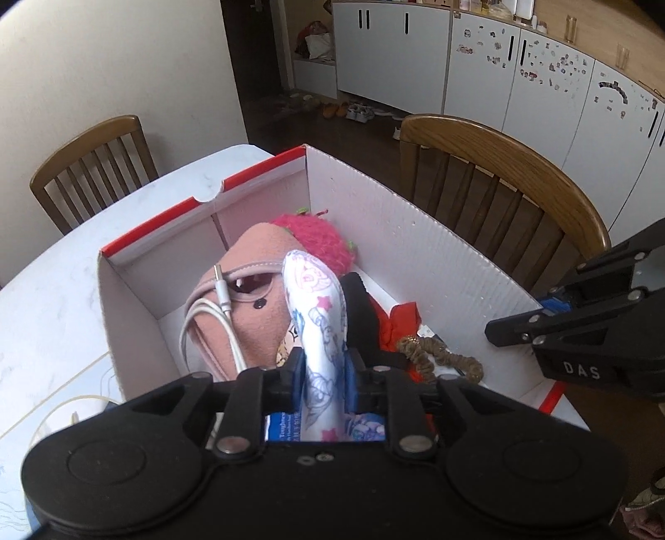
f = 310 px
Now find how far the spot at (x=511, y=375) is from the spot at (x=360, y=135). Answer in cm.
Roughly 215.6 centimeters in a straight line.
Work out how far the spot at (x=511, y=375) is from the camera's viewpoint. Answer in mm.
192 millimeters or so.
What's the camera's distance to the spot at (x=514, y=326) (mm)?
Roughly 156 millimeters.
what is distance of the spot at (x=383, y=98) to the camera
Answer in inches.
It's roughly 75.9 inches from the lens.
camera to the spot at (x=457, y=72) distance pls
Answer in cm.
Its depth is about 135.6 centimeters.
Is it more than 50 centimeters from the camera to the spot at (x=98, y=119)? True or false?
True.
